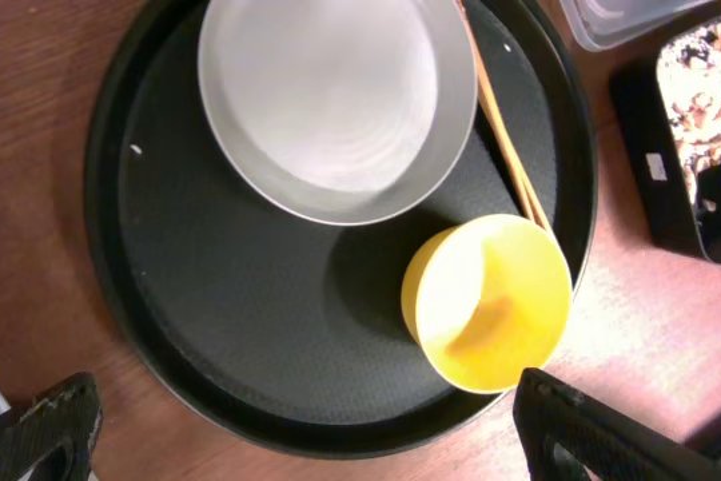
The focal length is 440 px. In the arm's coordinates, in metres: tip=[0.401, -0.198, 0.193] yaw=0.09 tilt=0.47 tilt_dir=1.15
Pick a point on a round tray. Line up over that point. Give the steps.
Round tray: pixel (251, 293)
Going straight down, the gripper lands at: (236, 278)
Error right in the picture ≈ 0.011 m
Error up in the picture ≈ -0.010 m
Picture right, in the arm's axes = (cos(yaw), sin(yaw)) = (cos(0.09), sin(0.09)) = (0.996, 0.090)
Picture up, in the arm's axes = (-sin(yaw), cos(yaw)) = (-0.090, 0.996)
Move = error right * picture right + error up * picture up = 0.011 * (0.996, 0.090) + (-0.010) * (-0.090, 0.996) = (0.012, -0.009) m
Goal = tip + move = (0.401, -0.198) + (0.012, -0.009) = (0.413, -0.207) m
Distance to move = sqrt(0.012^2 + (-0.009)^2) = 0.015 m
Already lined up (within 0.02 m)? 0.015 < 0.02, so yes
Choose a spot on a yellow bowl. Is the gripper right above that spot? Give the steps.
Yellow bowl: pixel (486, 287)
Going straight down, the gripper lands at: (236, 278)
Error right in the picture ≈ 0.191 m
Error up in the picture ≈ -0.011 m
Picture right, in the arm's axes = (cos(yaw), sin(yaw)) = (cos(0.09), sin(0.09)) = (0.996, 0.090)
Picture up, in the arm's axes = (-sin(yaw), cos(yaw)) = (-0.090, 0.996)
Move = error right * picture right + error up * picture up = 0.191 * (0.996, 0.090) + (-0.011) * (-0.090, 0.996) = (0.191, 0.006) m
Goal = tip + move = (0.401, -0.198) + (0.191, 0.006) = (0.592, -0.192) m
Distance to move = sqrt(0.191^2 + 0.006^2) = 0.191 m
Lined up (within 0.02 m)? 0.191 >= 0.02, so no
